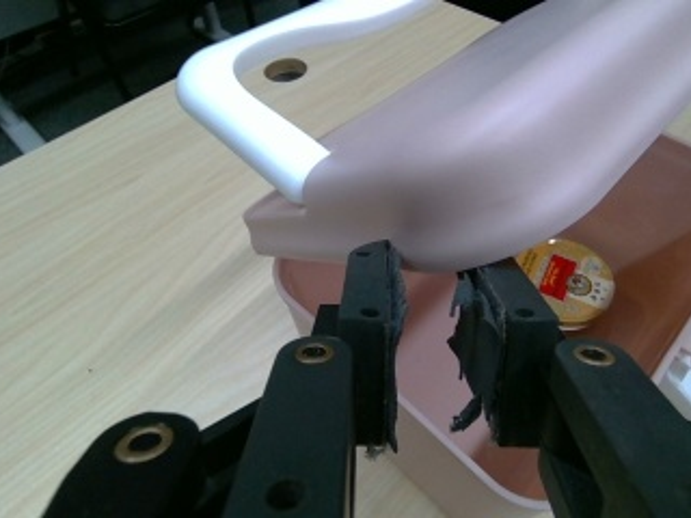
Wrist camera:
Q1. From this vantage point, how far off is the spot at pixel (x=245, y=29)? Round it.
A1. 192 centimeters

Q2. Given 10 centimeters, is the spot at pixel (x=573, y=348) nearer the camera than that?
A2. yep

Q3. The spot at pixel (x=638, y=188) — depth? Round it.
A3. 28 centimeters

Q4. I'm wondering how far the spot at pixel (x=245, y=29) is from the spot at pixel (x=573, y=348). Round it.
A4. 211 centimeters

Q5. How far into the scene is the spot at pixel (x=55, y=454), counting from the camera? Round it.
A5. 30 centimeters

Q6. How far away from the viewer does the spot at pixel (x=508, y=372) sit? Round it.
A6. 7 centimeters

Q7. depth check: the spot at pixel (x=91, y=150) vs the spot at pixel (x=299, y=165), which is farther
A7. the spot at pixel (x=91, y=150)

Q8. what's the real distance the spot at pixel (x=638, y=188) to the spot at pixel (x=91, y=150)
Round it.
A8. 48 centimeters

